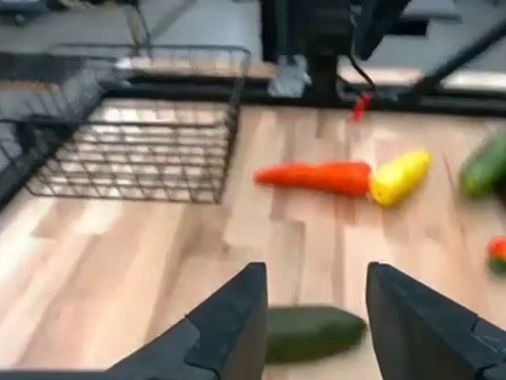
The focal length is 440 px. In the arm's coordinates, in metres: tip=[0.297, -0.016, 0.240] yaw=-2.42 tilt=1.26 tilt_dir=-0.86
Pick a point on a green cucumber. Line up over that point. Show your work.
Green cucumber: pixel (312, 332)
Going straight down, the gripper lands: below the image
Gap right in the image: about 0.019 m
Gap up in the image: about 0.142 m
Image right, in the arm's axes = (cos(yaw), sin(yaw)) = (cos(-2.42), sin(-2.42)) = (-0.751, -0.661)
Image up, in the arm's axes = (-sin(yaw), cos(yaw)) = (0.661, -0.751)
Move = gap right * image right + gap up * image up = 0.019 * (-0.751, -0.661) + 0.142 * (0.661, -0.751) = (0.080, -0.119) m
Target = tip + move = (0.297, -0.016) + (0.080, -0.119) = (0.377, -0.135) m
Distance to move = sqrt(0.080^2 + (-0.119)^2) = 0.143 m
Lined up before the move (within 0.02 m)? 0.143 >= 0.02, so no
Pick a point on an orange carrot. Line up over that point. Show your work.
Orange carrot: pixel (338, 177)
Going straight down, the gripper lands: below the image
Gap right in the image: about 0.065 m
Gap up in the image: about 0.358 m
Image right, in the arm's axes = (cos(yaw), sin(yaw)) = (cos(-2.42), sin(-2.42)) = (-0.751, -0.661)
Image up, in the arm's axes = (-sin(yaw), cos(yaw)) = (0.661, -0.751)
Move = gap right * image right + gap up * image up = 0.065 * (-0.751, -0.661) + 0.358 * (0.661, -0.751) = (0.188, -0.312) m
Target = tip + move = (0.297, -0.016) + (0.188, -0.312) = (0.485, -0.328) m
Distance to move = sqrt(0.188^2 + (-0.312)^2) = 0.364 m
Lined up before the move (within 0.02 m)? 0.364 >= 0.02, so no
